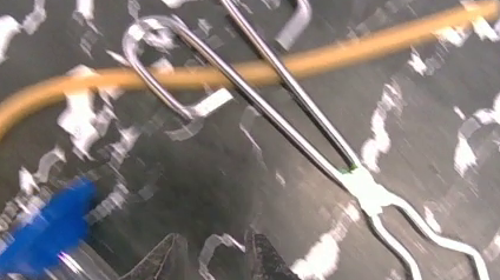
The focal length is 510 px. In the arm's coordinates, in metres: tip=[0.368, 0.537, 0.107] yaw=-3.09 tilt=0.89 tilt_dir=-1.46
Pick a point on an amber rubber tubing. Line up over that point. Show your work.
Amber rubber tubing: pixel (347, 53)
Going straight down, the gripper lands at: (233, 227)
Gap right in the picture ≈ 0.050 m
Gap up in the picture ≈ 0.077 m
Picture right, in the arm's axes = (cos(yaw), sin(yaw)) = (cos(-3.09), sin(-3.09)) = (-0.999, -0.052)
Picture up, in the arm's axes = (-sin(yaw), cos(yaw)) = (0.052, -0.999)
Move = gap right · picture right + gap up · picture up = 0.050 · (-0.999, -0.052) + 0.077 · (0.052, -0.999) = (-0.046, -0.080) m
Goal = tip + move = (0.368, 0.537) + (-0.046, -0.080) = (0.322, 0.457) m
Length of the move = √((-0.046)² + (-0.080)²) = 0.092 m
Lined up before moving (within 0.02 m)? 0.092 ≥ 0.02, so no
